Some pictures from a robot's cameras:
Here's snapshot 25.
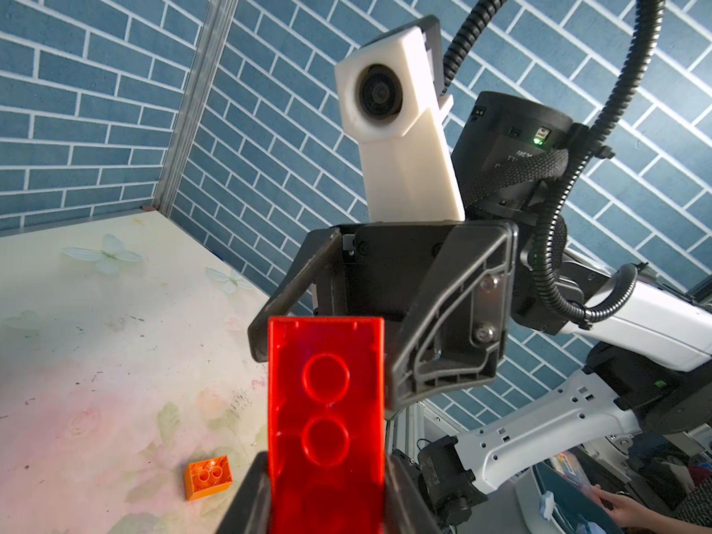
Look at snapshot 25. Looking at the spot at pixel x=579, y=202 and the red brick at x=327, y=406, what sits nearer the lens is the red brick at x=327, y=406.
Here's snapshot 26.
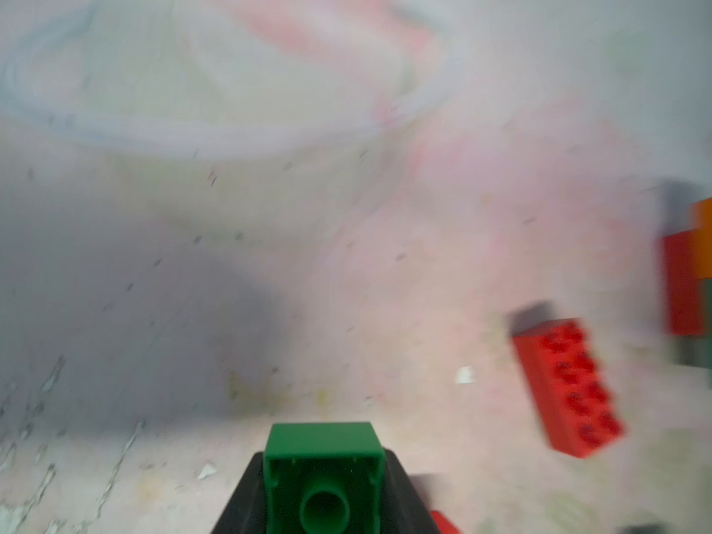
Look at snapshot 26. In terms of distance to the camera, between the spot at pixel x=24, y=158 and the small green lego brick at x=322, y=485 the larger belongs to the spot at pixel x=24, y=158.
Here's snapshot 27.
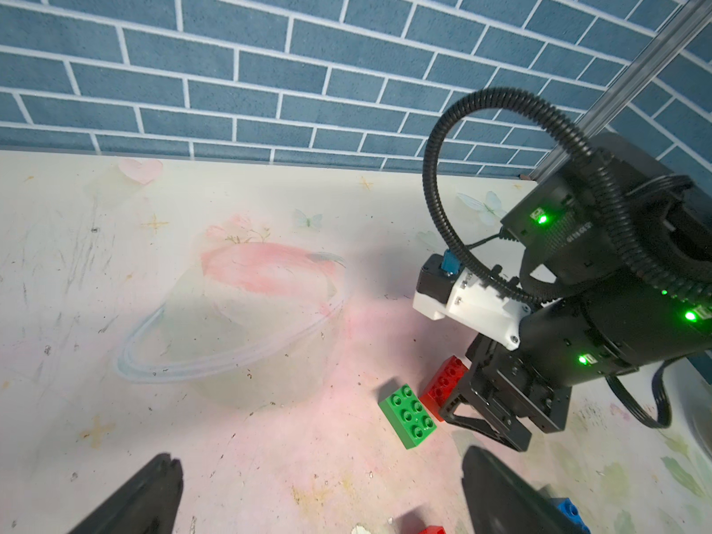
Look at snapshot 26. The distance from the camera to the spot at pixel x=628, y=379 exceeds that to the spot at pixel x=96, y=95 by 5.8 centimetres.
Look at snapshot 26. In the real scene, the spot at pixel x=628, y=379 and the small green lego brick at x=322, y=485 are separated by 22.4 centimetres, point to point.
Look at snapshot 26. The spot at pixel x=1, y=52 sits 14.0 centimetres from the camera.
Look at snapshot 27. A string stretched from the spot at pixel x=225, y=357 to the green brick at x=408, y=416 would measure 18.6 centimetres.
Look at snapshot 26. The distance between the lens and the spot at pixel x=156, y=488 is 12.2 centimetres.
